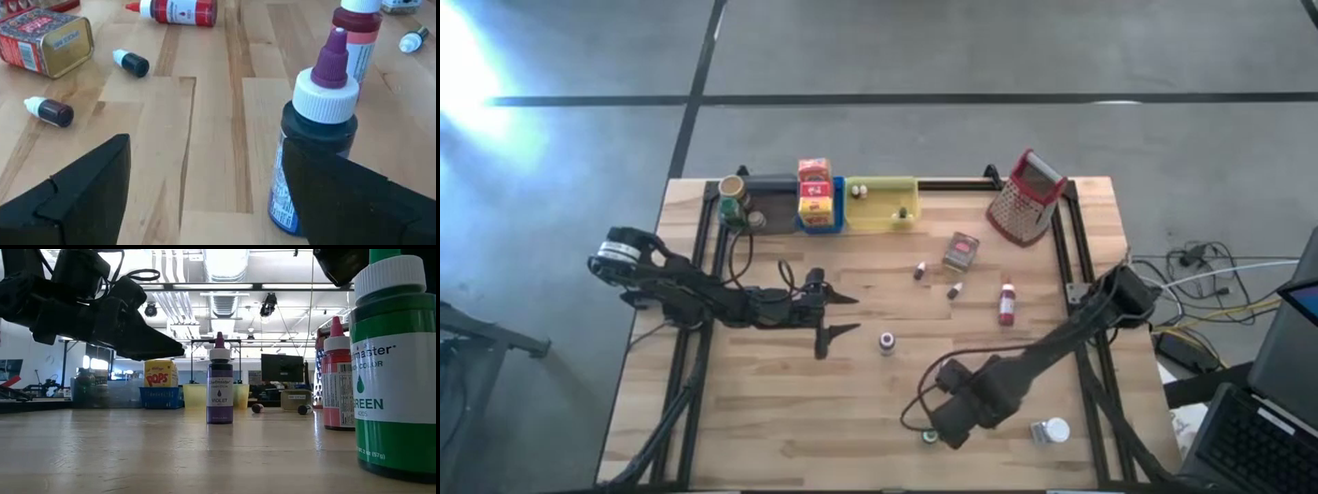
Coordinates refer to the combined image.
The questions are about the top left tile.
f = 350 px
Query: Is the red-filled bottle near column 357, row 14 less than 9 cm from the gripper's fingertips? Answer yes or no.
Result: No.
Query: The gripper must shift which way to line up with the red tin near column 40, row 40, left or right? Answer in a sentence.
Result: It's left for the red tin near column 40, row 40.
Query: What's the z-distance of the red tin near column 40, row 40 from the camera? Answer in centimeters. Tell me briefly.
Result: 32.9 cm or so.
